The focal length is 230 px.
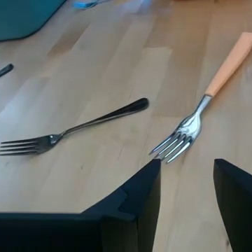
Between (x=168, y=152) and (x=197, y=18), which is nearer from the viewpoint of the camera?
(x=168, y=152)

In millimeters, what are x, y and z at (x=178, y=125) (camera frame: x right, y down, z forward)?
(54, 0, 229)

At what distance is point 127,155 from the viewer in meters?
0.23

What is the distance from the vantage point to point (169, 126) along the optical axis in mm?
235

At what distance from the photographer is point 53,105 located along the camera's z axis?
1.079 ft

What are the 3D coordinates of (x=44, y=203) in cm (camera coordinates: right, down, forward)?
(-7.6, 7.5, 23.3)

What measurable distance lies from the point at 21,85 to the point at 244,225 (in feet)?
1.29

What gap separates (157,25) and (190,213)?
303mm

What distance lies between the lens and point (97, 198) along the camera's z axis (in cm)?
21.4

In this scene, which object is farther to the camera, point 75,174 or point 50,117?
point 50,117

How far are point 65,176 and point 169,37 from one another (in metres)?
0.24

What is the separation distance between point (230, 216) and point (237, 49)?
0.23m

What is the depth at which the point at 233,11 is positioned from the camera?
12.66 inches

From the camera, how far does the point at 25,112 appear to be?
1.119ft

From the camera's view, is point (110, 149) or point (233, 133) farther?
point (110, 149)

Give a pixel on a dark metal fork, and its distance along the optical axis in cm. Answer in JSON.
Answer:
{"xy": [46, 143], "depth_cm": 28.3}

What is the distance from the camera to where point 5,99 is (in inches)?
14.95

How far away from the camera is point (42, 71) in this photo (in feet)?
1.31
